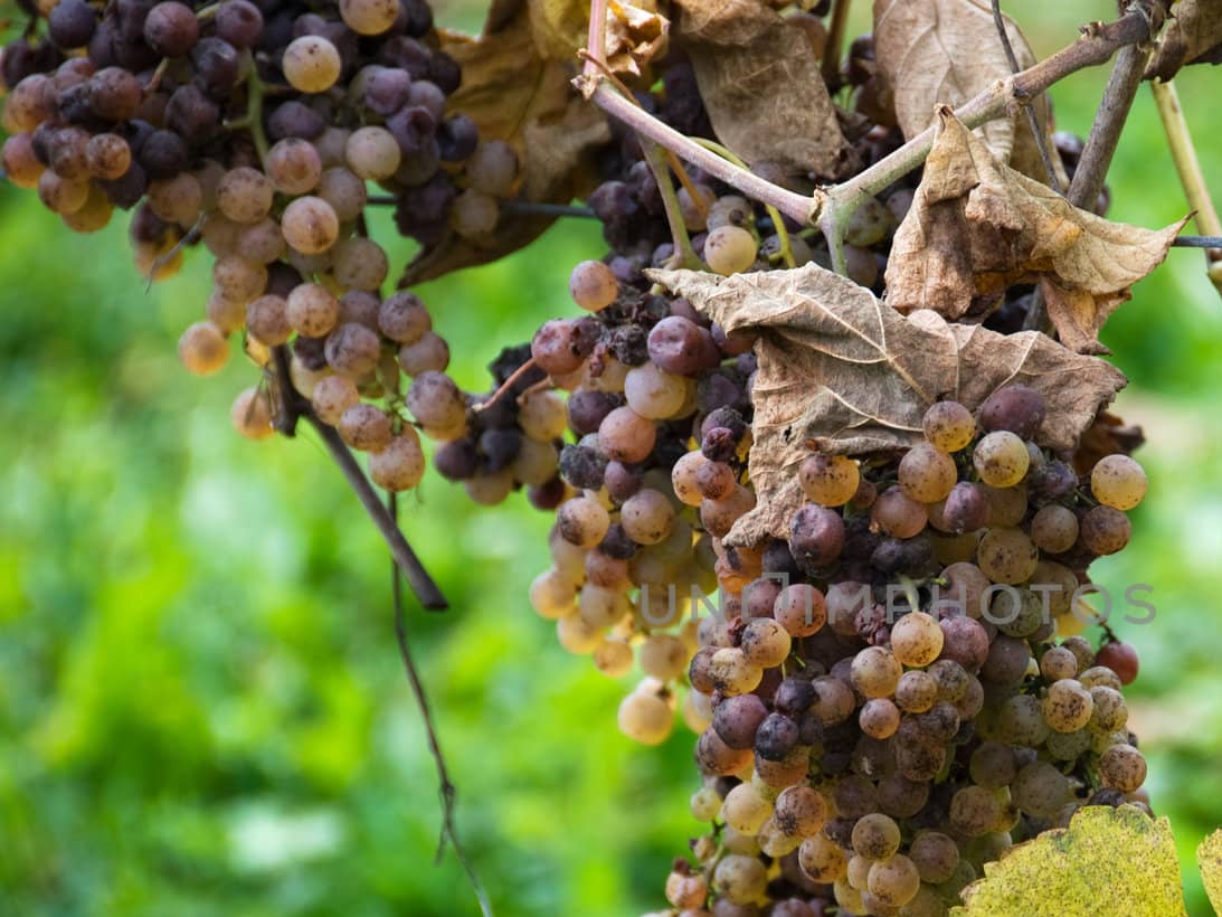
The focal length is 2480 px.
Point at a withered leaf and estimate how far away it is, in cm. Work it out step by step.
Location: (867, 375)
Edges: (649, 274), (1117, 389)
Span in the image = √((1117 − 649)² + (389 − 274)²) = 482 px
Actual span ≈ 10.1 cm
Depth = focal length × actual span ÷ span in the image = 2480 × 10.1 ÷ 482 = 52.0 cm
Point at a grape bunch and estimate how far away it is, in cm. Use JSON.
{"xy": [893, 729], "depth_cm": 51.6}
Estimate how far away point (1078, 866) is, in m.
0.525
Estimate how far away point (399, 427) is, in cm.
63.4
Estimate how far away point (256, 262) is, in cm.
62.1
